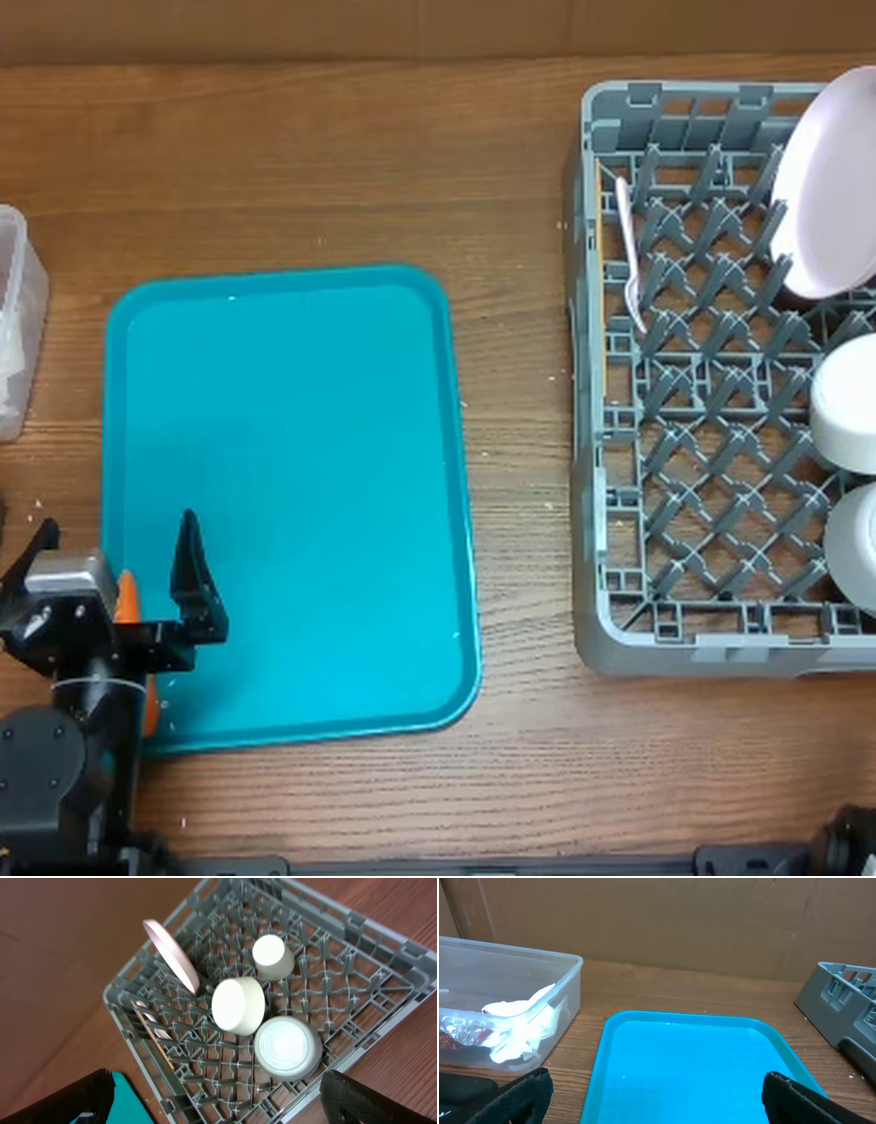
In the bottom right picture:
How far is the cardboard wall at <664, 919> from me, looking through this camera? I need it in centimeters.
55.5 centimeters
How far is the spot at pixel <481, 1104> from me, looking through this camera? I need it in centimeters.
6.1 centimeters
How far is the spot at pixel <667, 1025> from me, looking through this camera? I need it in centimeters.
39.8 centimeters
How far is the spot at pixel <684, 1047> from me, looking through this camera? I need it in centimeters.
35.3 centimeters
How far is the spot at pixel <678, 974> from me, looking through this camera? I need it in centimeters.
59.4 centimeters
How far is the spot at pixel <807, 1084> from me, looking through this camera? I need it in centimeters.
30.8 centimeters
